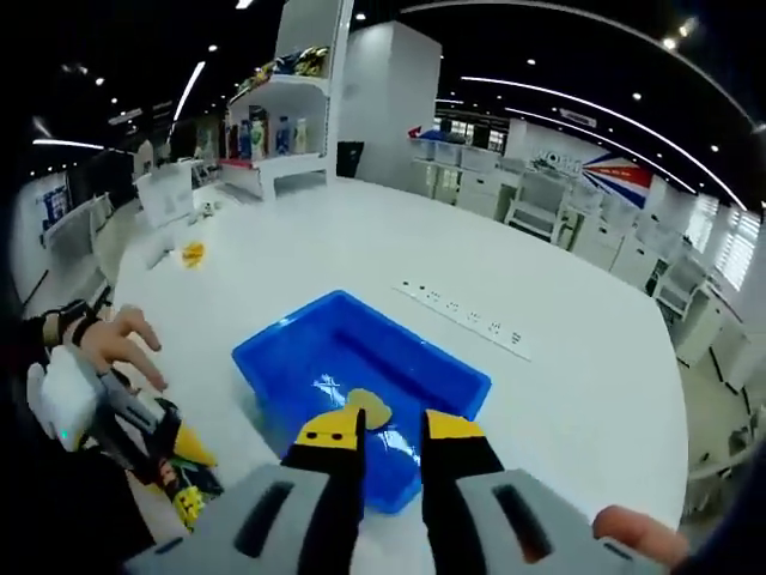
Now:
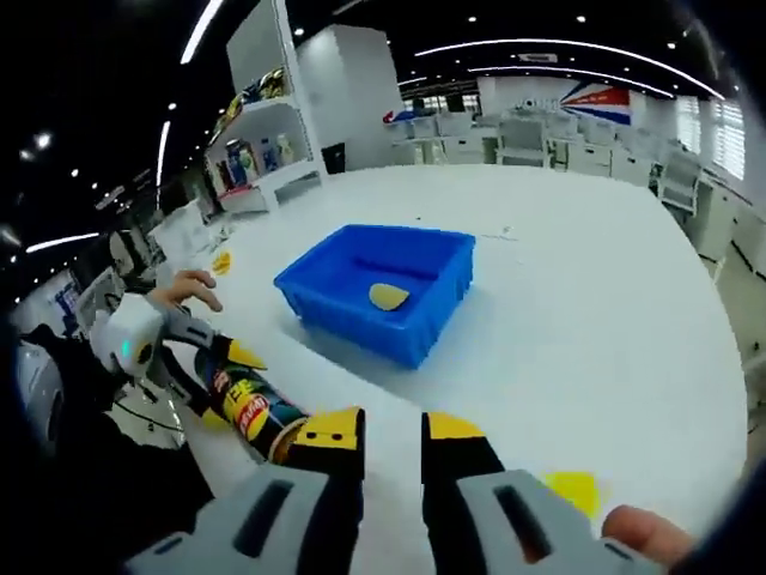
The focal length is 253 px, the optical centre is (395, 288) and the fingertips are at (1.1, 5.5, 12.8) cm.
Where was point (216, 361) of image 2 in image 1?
[160, 450]
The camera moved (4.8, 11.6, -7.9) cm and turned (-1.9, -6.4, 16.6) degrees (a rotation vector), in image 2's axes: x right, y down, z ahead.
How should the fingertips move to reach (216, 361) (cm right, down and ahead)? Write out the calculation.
Same point in image 1: (160, 450)
Lens distortion: too large to triangulate
Estimated depth ≈ 22.6 cm
Right of the camera ≈ -20.5 cm
Down from the camera ≈ 8.3 cm
Offset = (right, down, depth) - fingertips = (-20.5, 8.3, 22.6) - (1.1, 5.5, 12.8) = (-21.6, 2.8, 9.8) cm
Between the fingers? no
